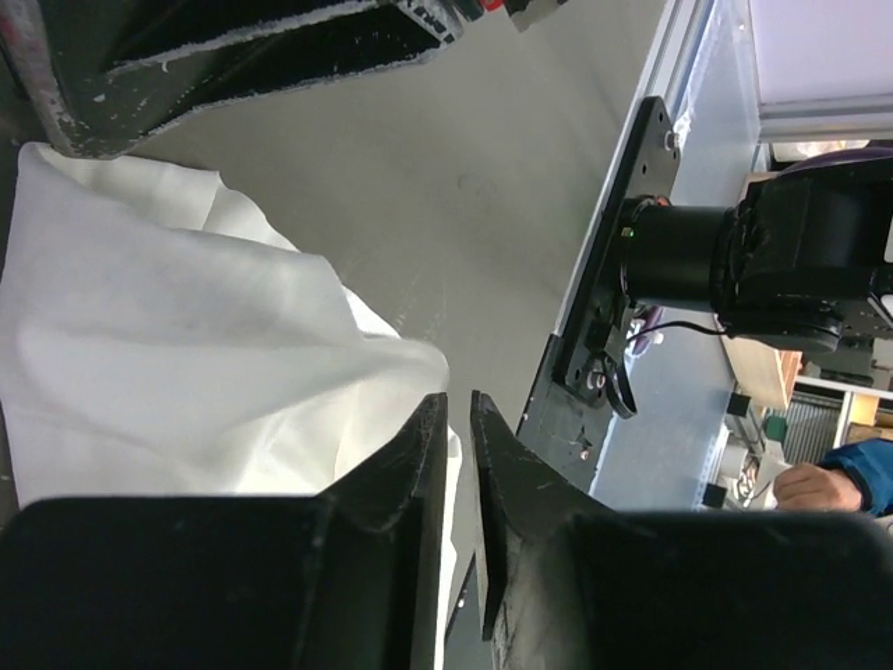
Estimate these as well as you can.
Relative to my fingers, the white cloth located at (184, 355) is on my left.
